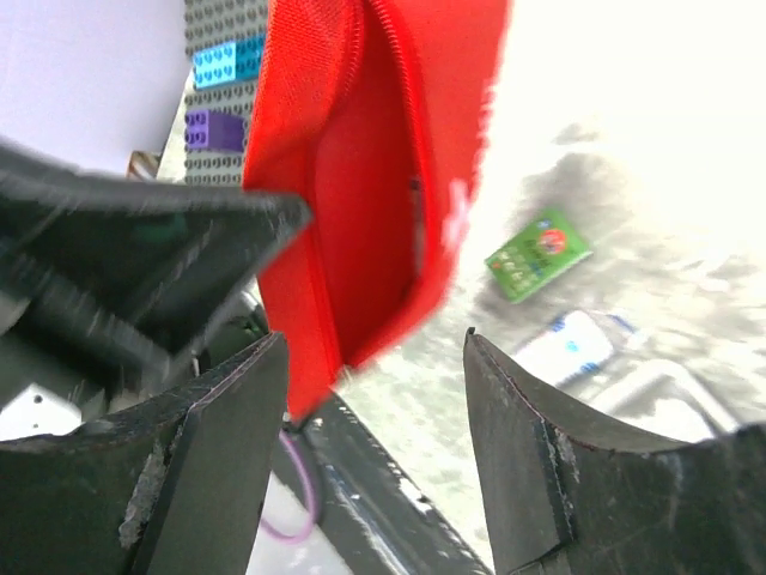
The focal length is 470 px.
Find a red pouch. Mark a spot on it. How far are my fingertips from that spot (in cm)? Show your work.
Where the fingertips would meet: at (374, 343), depth ~ 14.9 cm
Red pouch: at (374, 86), depth ~ 17.1 cm
Ahead = object depth - fingertip depth = 17.1 - 14.9 = 2.2 cm
Right of the fingertips ~ -0.1 cm
Down from the fingertips ~ -9.1 cm
Straight-line distance = sqrt(ahead**2 + right**2 + down**2) = sqrt(2.2**2 + (-0.1)**2 + (-9.1)**2) = 9.4 cm
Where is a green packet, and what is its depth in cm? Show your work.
Position in the image: (546, 248)
Edge pixels: (497, 280), (572, 228)
Apparent size = sqrt((572 - 497)**2 + (280 - 228)**2) = 91 px
Real size ~ 5.6 cm
Depth = focal length * real size / apparent size = 470 * 5.6 / 91 = 28.9 cm
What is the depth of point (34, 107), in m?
0.47
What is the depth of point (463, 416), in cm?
35.2
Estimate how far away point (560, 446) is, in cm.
6.5
